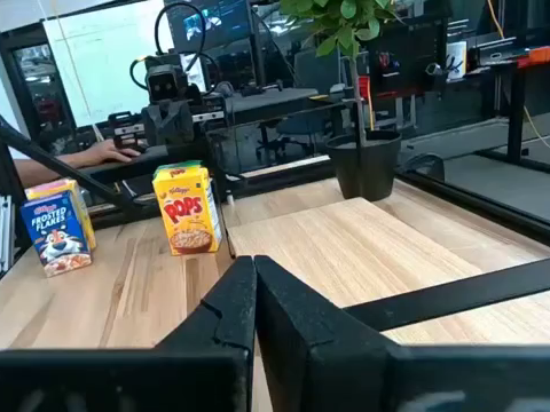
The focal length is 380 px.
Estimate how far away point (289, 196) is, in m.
0.72
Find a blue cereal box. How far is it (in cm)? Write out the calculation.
Location: (55, 213)
Opposite edges: (46, 186), (72, 269)
Size in pixels = √((72 − 46)² + (269 − 186)²) = 87 px
True size ≈ 13.9 cm
Distance from the camera = focal length × true size / size in pixels = 380 × 13.9 / 87 = 60.7 cm
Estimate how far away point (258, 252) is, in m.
0.44
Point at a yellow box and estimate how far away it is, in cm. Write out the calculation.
Location: (182, 187)
Opposite edges: (177, 164), (196, 252)
Size in pixels = √((196 − 177)² + (252 − 164)²) = 90 px
True size ≈ 13.3 cm
Distance from the camera = focal length × true size / size in pixels = 380 × 13.3 / 90 = 56.2 cm
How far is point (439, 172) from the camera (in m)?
0.69
